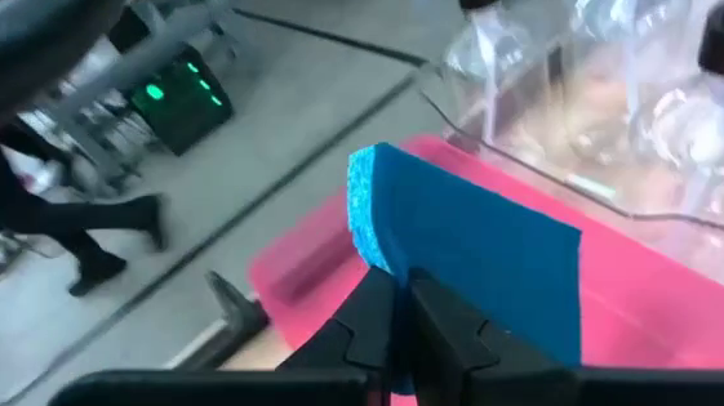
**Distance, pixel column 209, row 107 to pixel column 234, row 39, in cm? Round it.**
74 centimeters

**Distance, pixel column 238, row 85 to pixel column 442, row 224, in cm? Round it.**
313 centimeters

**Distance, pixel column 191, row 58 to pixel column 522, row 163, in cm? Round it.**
248 centimeters

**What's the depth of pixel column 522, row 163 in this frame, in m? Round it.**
0.37 meters

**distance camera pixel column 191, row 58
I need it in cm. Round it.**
243 centimeters

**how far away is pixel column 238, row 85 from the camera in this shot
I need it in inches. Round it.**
118 inches

